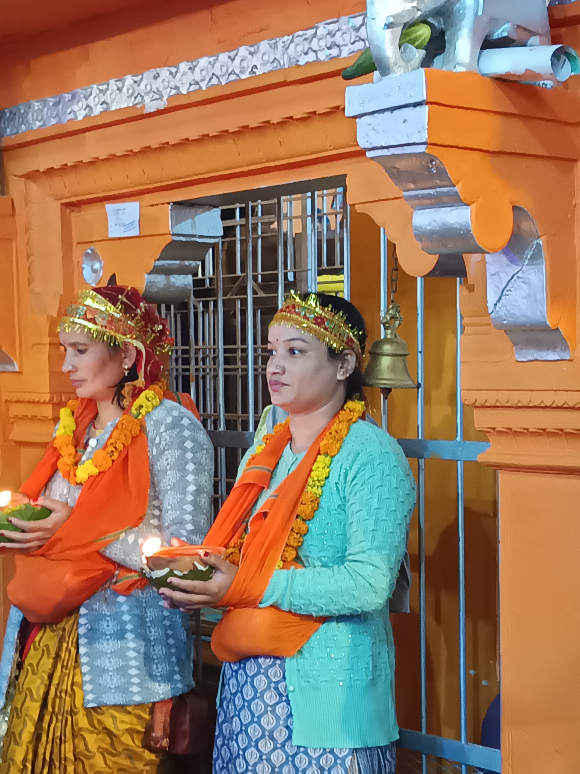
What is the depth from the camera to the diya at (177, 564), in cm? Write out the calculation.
Edges: (145, 563), (220, 551)
True size across the view ~ 15.4 cm
Size in the image = sqrt((220 - 145)**2 + (563 - 551)**2) = 76 px
Focal length ~ 1040 px
Depth = focal length * true size / size in the image = 1040 * 15.4 / 76 = 210.7 cm
